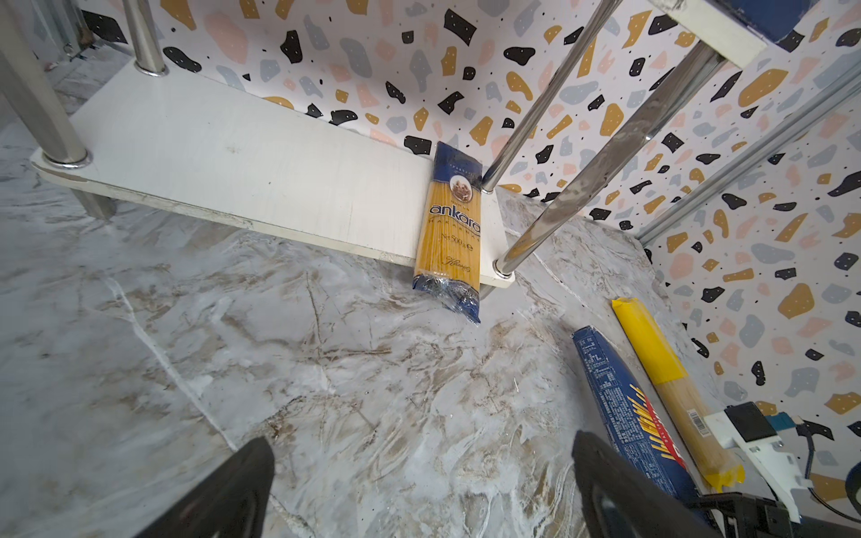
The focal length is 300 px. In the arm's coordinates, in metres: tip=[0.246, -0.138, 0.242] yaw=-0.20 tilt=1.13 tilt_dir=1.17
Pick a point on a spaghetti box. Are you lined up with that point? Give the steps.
Spaghetti box: pixel (641, 440)
Where the gripper would land if lowered straight down: (317, 498)
Gap right in the image ≈ 0.342 m
Gap up in the image ≈ 0.051 m
Image right, in the arm's axes = (cos(yaw), sin(yaw)) = (cos(-0.20), sin(-0.20)) = (0.980, -0.199)
Image up, in the arm's axes = (-sin(yaw), cos(yaw)) = (0.199, 0.980)
Move = gap right × image right + gap up × image up = 0.342 × (0.980, -0.199) + 0.051 × (0.199, 0.980) = (0.345, -0.018) m
New position = tip + move = (0.246, -0.138) + (0.345, -0.018) = (0.591, -0.156) m
Length of the move = √(0.345² + (-0.018)²) = 0.345 m
Lined up (within 0.02 m)? 0.345 ≥ 0.02, so no
